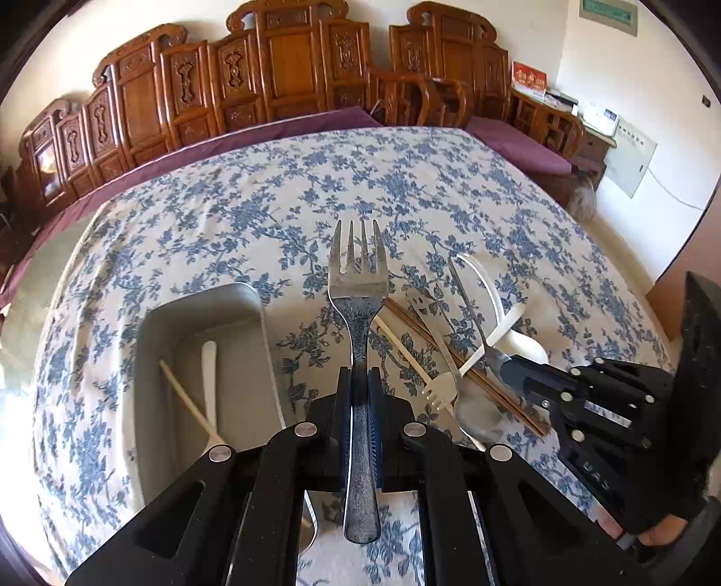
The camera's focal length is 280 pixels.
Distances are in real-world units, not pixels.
**Question:** How much is the distance from the spot at pixel (489, 110) to the spot at pixel (253, 225)? Answer in a sentence.
**Answer:** Between the spot at pixel (489, 110) and the spot at pixel (253, 225), the distance is 1.48 m.

**Question:** Is the spot at pixel (361, 176) or the spot at pixel (472, 469) the nearer one? Answer in a sentence.
**Answer:** Measured from the camera, the closer of the spot at pixel (361, 176) and the spot at pixel (472, 469) is the spot at pixel (472, 469).

**Question:** In the actual world, the spot at pixel (530, 267) is how far from the spot at pixel (292, 432)? Answer in a sentence.
**Answer:** The direct distance between the spot at pixel (530, 267) and the spot at pixel (292, 432) works out to 0.35 m.

**Question:** which one closer to camera, the spot at pixel (489, 110) or the spot at pixel (253, 225)? Answer in a sentence.
**Answer:** The nearer to the camera, of the spot at pixel (489, 110) and the spot at pixel (253, 225), is the spot at pixel (253, 225).

**Question:** Is it the case that the spot at pixel (292, 432) is closer to the camera than the spot at pixel (496, 440)?
**Answer:** yes

**Question:** What's the depth to the spot at pixel (530, 267)? Answer in a sentence.
**Answer:** In camera coordinates, the spot at pixel (530, 267) has a depth of 0.31 m.

**Question:** What is the true 3D distance from the spot at pixel (472, 469) to the spot at pixel (361, 176)? Answer in a sentence.
**Answer:** Going straight from the spot at pixel (472, 469) to the spot at pixel (361, 176) covers 0.44 m.

